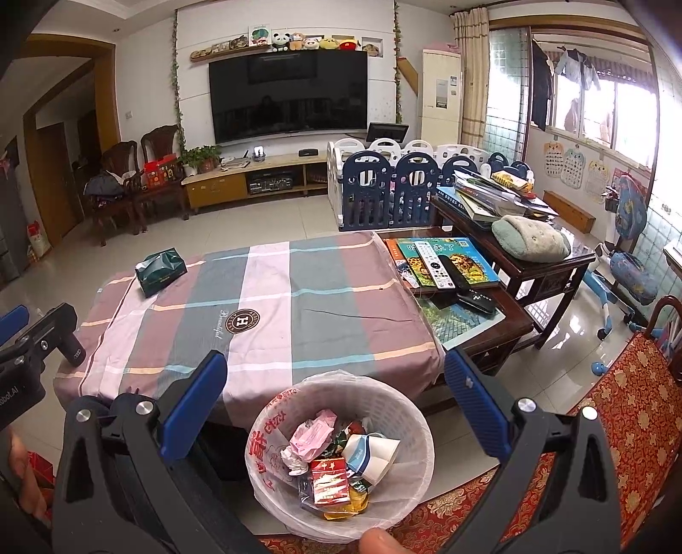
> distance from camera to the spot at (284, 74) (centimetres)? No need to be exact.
about 206 cm
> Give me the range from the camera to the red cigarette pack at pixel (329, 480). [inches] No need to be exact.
about 13 in
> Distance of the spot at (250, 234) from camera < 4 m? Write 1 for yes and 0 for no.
1
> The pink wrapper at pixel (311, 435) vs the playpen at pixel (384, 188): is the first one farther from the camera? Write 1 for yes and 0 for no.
0
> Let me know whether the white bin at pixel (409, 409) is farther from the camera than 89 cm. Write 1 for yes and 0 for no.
0
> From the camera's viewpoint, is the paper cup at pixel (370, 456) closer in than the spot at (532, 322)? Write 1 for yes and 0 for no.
1
